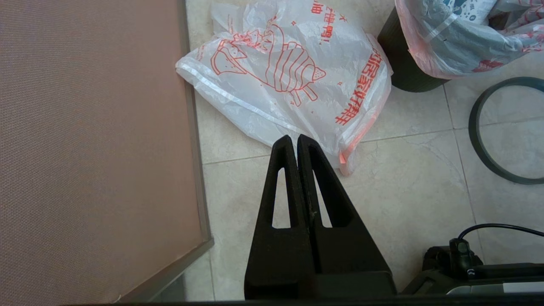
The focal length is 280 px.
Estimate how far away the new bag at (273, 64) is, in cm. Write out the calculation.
Physical span ≈ 39.9 cm
Edges: (212, 36), (380, 113)
Span in pixels = sqrt((380 - 212)^2 + (113 - 36)^2) = 185 px
Depth = focal length * physical span / span in pixels = 280 * 39.9 / 185 = 60.4 cm
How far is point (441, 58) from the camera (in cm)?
43.9
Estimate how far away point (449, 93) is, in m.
0.69
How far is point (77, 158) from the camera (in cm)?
29.0
